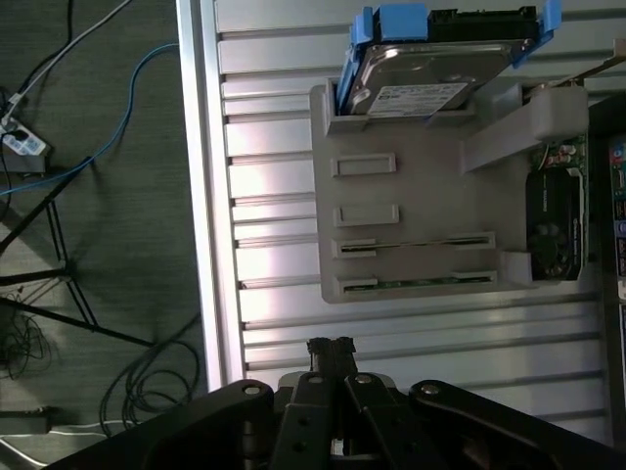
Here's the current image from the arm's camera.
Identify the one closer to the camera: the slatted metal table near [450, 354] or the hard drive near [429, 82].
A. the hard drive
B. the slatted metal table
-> A
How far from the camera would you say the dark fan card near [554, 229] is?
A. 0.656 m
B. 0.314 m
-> B
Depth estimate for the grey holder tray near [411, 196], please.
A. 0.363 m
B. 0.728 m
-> A
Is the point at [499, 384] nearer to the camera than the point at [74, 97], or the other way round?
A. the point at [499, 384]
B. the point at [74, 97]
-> A
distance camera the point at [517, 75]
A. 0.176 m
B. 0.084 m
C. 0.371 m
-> C
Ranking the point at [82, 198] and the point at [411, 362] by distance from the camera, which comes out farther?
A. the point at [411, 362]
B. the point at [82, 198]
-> B
